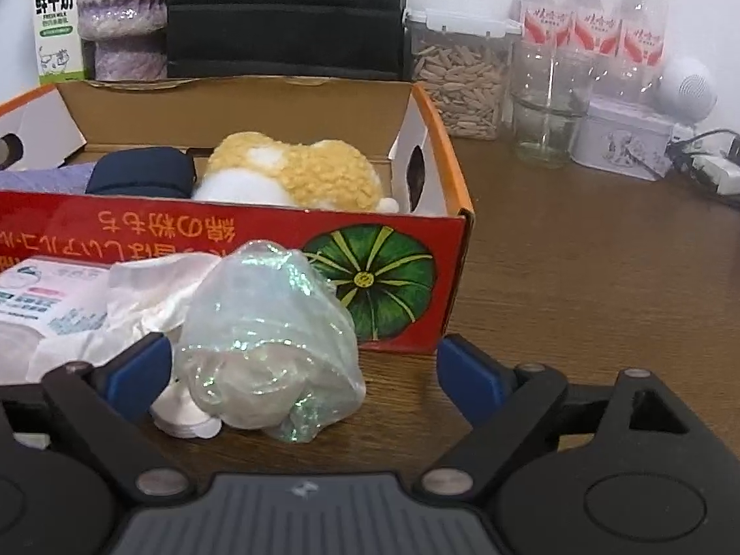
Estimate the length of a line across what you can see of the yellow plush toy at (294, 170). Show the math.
Physical size ≈ 9.6 cm
Edges: (207, 164), (378, 177)
Size in the image = √((378 − 207)² + (177 − 164)²) = 171 px
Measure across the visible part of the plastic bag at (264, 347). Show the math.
Physical size ≈ 6.7 cm
Edges: (214, 268), (318, 431)
Size in the image = √((318 − 214)² + (431 − 268)²) = 193 px
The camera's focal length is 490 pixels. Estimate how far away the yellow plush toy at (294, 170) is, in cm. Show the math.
Distance from the camera = focal length × physical size ÷ size in the image = 490 × 9.6 ÷ 171 = 27.5 cm
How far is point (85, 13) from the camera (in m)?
0.49
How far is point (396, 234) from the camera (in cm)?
17.6
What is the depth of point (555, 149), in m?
0.42
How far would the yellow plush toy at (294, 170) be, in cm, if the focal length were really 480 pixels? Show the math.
Distance from the camera = focal length × physical size ÷ size in the image = 480 × 9.6 ÷ 171 = 26.9 cm
